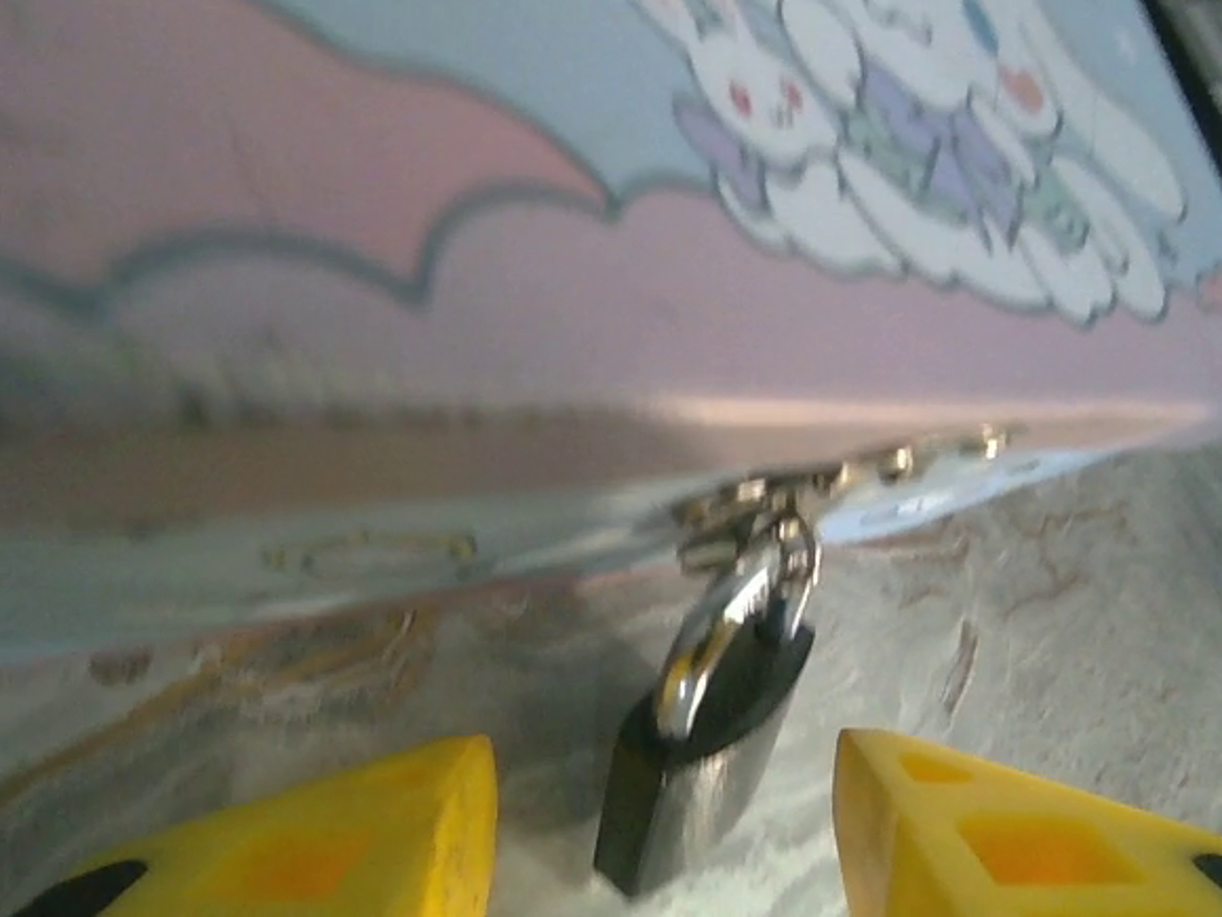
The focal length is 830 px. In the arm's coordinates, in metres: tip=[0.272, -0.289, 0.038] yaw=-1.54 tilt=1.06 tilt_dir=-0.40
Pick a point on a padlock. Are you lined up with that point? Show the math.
Padlock: pixel (696, 740)
Spot straight below the gripper: (660, 778)
Gap right in the picture ≈ 0.002 m
Gap up in the picture ≈ 0.003 m
Picture right, in the arm's axes = (cos(yaw), sin(yaw)) = (cos(-1.54), sin(-1.54)) = (0.031, -1.000)
Picture up, in the arm's axes = (-sin(yaw), cos(yaw)) = (1.000, 0.031)
Move = gap right × picture right + gap up × picture up = 0.002 × (0.031, -1.000) + 0.003 × (1.000, 0.031) = (0.003, -0.002) m
New position = tip + move = (0.272, -0.289) + (0.003, -0.002) = (0.275, -0.291) m
Length of the move = √(0.003² + (-0.002)²) = 0.004 m
Lined up (within 0.02 m)? 0.004 < 0.02, so yes
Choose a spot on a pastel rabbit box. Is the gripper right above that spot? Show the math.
Pastel rabbit box: pixel (388, 275)
Spot straight below the gripper: (660, 778)
Gap right in the picture ≈ -0.052 m
Gap up in the picture ≈ 0.012 m
Picture right, in the arm's axes = (cos(yaw), sin(yaw)) = (cos(-1.54), sin(-1.54)) = (0.031, -1.000)
Picture up, in the arm's axes = (-sin(yaw), cos(yaw)) = (1.000, 0.031)
Move = gap right × picture right + gap up × picture up = -0.052 × (0.031, -1.000) + 0.012 × (1.000, 0.031) = (0.010, 0.052) m
New position = tip + move = (0.272, -0.289) + (0.010, 0.052) = (0.282, -0.237) m
Length of the move = √(0.010² + 0.052²) = 0.053 m
Lined up (within 0.02 m)? 0.053 ≥ 0.02, so no
